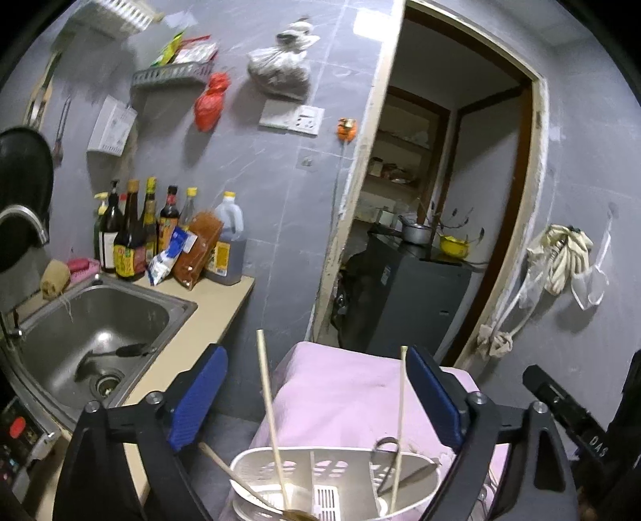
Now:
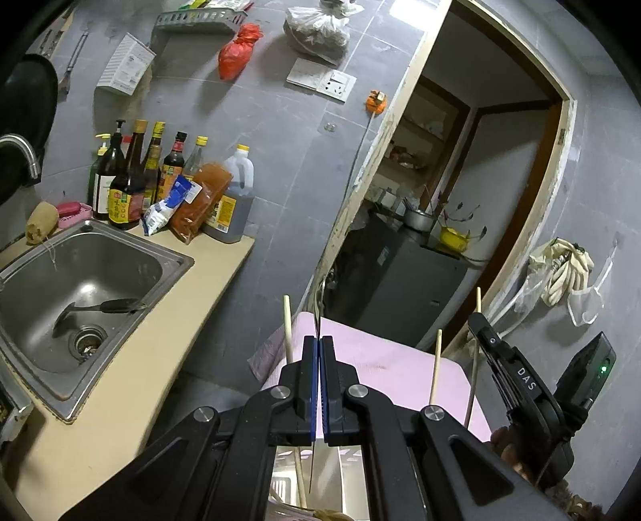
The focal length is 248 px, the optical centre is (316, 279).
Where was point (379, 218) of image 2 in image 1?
[378, 238]
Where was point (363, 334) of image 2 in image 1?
[363, 356]
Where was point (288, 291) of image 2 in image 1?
[293, 323]
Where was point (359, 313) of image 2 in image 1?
[371, 334]
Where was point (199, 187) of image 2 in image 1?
[195, 236]
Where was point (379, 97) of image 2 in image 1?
[348, 124]
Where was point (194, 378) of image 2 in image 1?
[215, 414]
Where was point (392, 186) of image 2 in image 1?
[388, 204]
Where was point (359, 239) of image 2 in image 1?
[362, 262]
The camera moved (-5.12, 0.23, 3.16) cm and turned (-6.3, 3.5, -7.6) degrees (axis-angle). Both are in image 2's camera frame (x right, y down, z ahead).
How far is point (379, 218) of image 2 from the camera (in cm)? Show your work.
Match in image 1: (378, 238)
Lens distortion: small
With the camera's turn undone = (378, 238) rotated by (6.3, -3.5, 7.6) degrees = (370, 218)
Shift in x = 370 - 379 = -9 px, too small to triangulate
Depth ~ 137.6 cm
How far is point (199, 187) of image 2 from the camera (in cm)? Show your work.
Match in image 1: (195, 236)
Lens distortion: too large to triangulate
Depth ~ 51.3 cm
